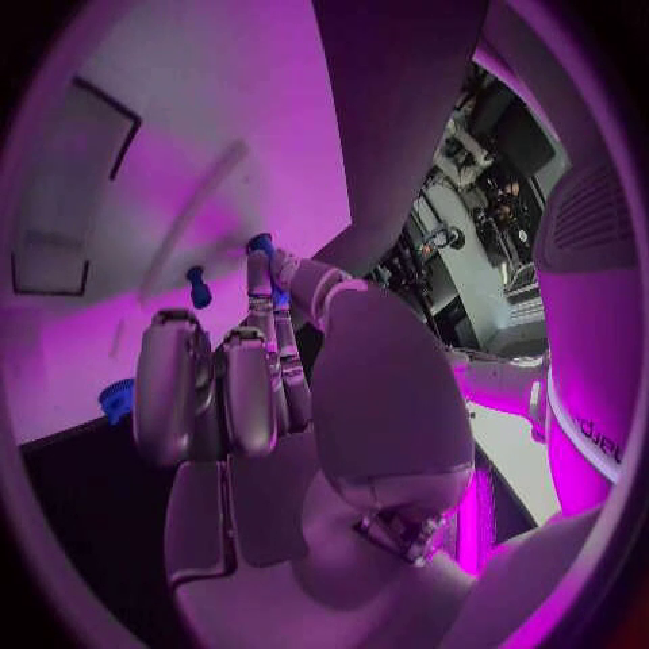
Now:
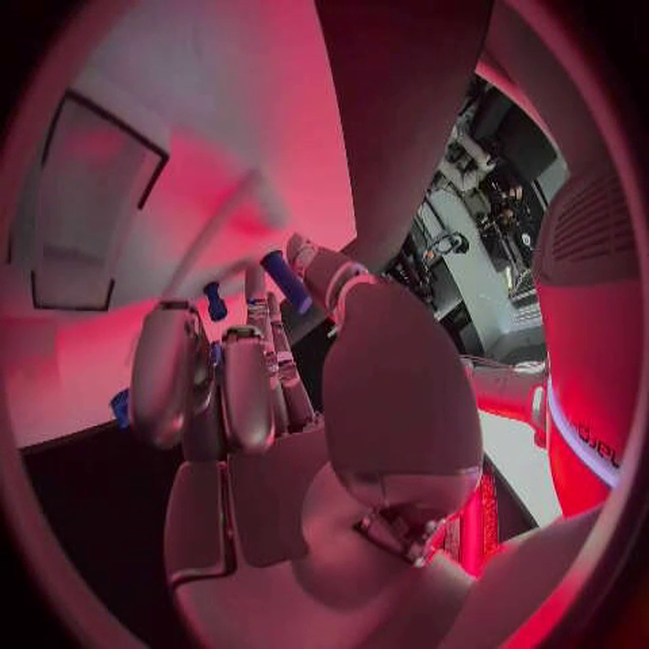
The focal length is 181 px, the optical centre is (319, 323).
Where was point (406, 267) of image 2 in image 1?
[402, 260]
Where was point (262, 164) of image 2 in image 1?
[247, 136]
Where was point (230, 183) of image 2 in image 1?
[212, 156]
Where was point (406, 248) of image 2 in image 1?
[402, 241]
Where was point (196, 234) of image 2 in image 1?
[177, 213]
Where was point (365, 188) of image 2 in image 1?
[359, 170]
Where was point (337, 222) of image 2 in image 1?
[330, 206]
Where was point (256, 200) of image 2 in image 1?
[240, 177]
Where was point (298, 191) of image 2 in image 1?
[286, 168]
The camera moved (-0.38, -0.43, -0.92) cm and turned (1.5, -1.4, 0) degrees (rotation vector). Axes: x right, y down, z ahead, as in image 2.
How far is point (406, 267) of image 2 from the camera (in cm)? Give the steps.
Match in image 1: (402, 260)
Lens distortion: too large to triangulate
Depth by eye ≈ 53.0 cm
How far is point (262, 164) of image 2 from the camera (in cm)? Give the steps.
Match in image 1: (247, 136)
Lens distortion: too large to triangulate
Depth by eye ≈ 7.6 cm
